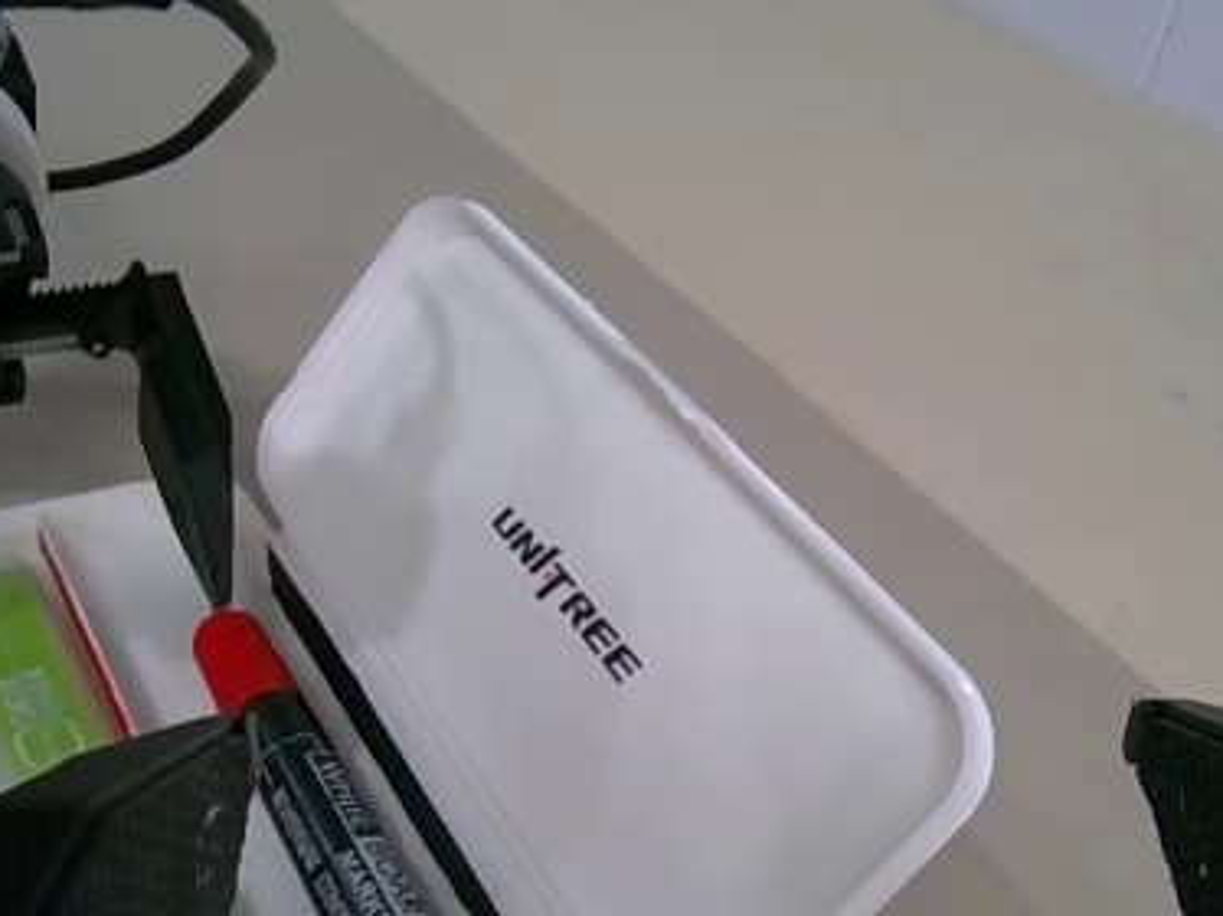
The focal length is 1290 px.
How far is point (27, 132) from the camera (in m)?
0.270
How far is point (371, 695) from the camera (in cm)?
28.9
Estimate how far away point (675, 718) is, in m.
0.245
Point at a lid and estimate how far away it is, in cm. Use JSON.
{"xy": [688, 737], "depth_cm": 24.2}
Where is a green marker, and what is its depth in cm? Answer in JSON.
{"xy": [4, 623], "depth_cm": 28.9}
